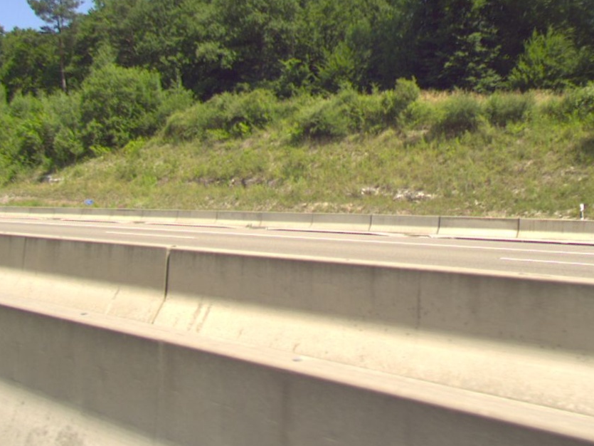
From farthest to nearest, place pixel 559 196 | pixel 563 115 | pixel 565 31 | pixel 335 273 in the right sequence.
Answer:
pixel 565 31
pixel 563 115
pixel 559 196
pixel 335 273

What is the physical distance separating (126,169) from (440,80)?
26575 millimetres

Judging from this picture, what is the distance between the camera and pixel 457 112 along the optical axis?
38978 mm

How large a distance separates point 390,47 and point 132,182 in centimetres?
2350

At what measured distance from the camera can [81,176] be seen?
205 feet

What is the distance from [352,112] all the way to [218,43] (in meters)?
33.2

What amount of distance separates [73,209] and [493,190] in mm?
34860

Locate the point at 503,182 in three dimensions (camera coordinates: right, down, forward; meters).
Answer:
(9.90, -1.92, 33.67)

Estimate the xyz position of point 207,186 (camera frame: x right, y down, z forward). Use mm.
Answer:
(-6206, -2511, 49561)

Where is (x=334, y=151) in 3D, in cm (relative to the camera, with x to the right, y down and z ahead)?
(243, -446, 4520)

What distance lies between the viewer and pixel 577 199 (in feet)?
99.1

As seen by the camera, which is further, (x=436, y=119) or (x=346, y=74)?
(x=346, y=74)

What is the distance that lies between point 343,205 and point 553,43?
2253 cm

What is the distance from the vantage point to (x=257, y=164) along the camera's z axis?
48204mm

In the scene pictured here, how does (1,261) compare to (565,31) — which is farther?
(565,31)

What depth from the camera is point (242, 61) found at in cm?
7134

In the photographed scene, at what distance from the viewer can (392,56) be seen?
59.2 meters

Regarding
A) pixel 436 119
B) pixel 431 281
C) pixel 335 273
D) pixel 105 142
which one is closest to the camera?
pixel 431 281

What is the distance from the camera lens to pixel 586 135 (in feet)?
111

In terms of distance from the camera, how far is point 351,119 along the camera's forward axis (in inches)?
1824

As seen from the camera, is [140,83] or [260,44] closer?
[140,83]

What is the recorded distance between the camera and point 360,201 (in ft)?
126

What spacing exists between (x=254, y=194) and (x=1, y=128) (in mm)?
46797
